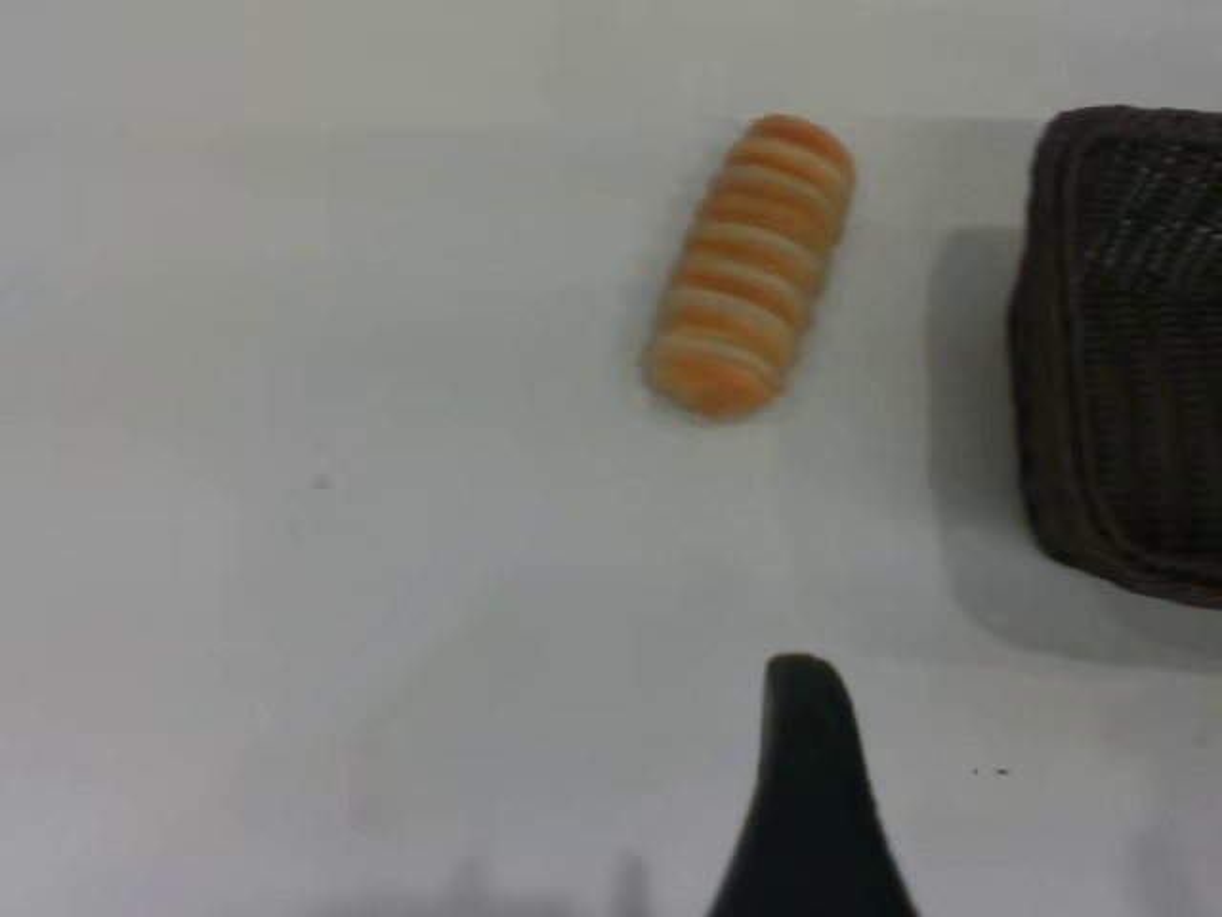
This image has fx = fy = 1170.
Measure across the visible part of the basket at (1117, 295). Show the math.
True span ≈ 18.7 cm
Opposite edges: (1116, 107), (1116, 581)
Span in the image = 581 - 107 = 474 px
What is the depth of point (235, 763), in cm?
45.2
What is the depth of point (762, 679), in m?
0.12
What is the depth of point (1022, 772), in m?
0.47
